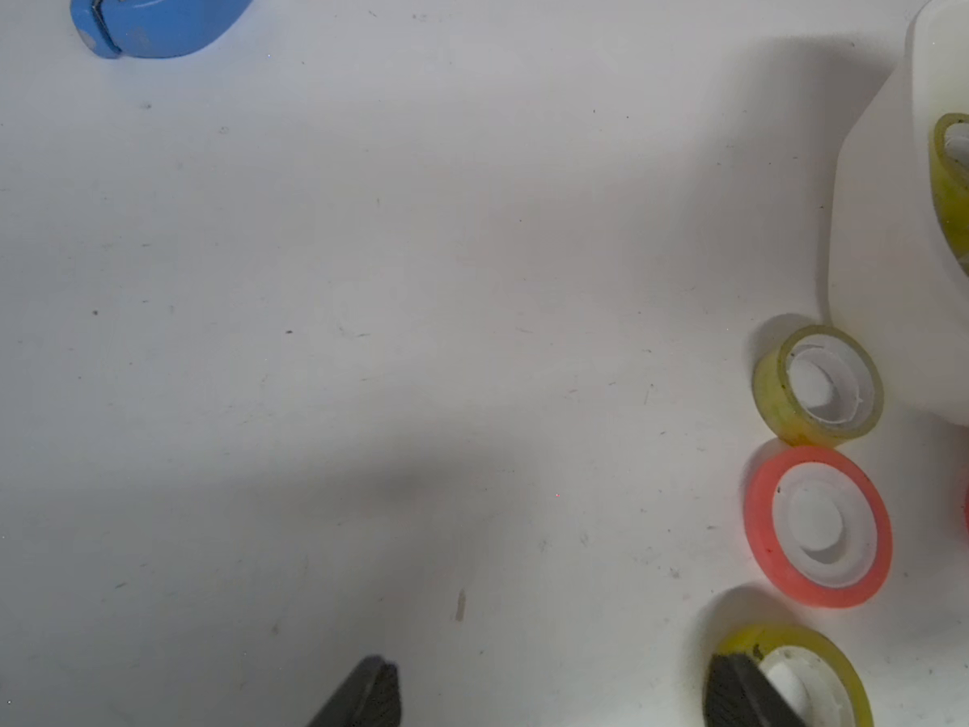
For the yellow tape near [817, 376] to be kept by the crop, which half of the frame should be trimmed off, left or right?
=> left
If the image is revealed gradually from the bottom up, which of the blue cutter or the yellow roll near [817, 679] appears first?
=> the yellow roll
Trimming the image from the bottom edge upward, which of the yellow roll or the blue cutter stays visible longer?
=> the blue cutter
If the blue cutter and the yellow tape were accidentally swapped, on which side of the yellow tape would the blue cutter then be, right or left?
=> right
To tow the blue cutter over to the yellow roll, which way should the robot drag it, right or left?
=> right
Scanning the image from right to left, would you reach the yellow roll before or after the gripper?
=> before
